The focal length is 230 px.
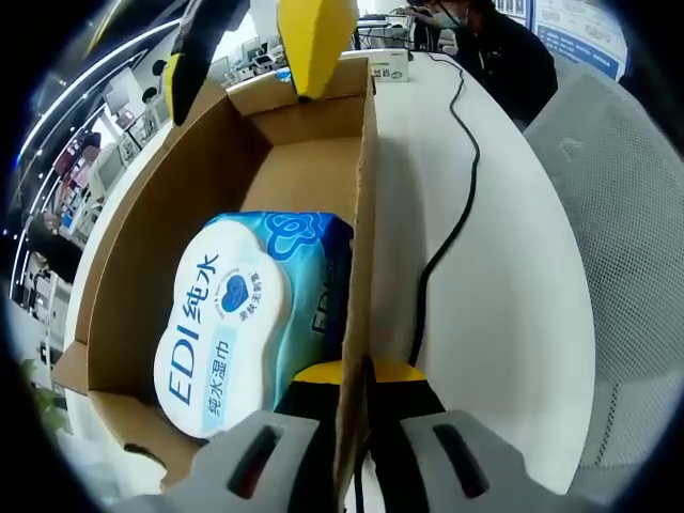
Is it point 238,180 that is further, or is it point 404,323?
point 238,180

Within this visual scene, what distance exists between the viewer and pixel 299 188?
0.189 meters

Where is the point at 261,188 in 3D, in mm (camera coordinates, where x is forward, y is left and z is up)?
(198, 92, 70)

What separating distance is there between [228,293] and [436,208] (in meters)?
0.148

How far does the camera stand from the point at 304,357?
8.6 cm

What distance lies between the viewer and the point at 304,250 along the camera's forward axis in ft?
0.322

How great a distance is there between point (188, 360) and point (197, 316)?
0.021 metres

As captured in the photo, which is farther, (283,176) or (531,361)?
(283,176)

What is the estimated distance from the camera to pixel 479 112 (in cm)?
22.6

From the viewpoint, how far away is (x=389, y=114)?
0.234 meters

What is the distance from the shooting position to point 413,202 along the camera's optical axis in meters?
0.166

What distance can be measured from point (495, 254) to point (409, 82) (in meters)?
0.334

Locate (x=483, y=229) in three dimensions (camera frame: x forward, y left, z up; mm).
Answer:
(147, -95, 23)

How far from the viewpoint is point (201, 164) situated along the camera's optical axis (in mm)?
149

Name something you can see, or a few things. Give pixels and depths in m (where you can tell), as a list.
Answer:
- box floor (305, 180): 0.193 m
- grey mesh chair (619, 213)
- seated person (502, 53)
- black cable (467, 207)
- white table (502, 322): 0.116 m

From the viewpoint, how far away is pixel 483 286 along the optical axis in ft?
0.423

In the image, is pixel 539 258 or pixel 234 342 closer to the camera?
pixel 234 342

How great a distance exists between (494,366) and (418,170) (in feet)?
0.536
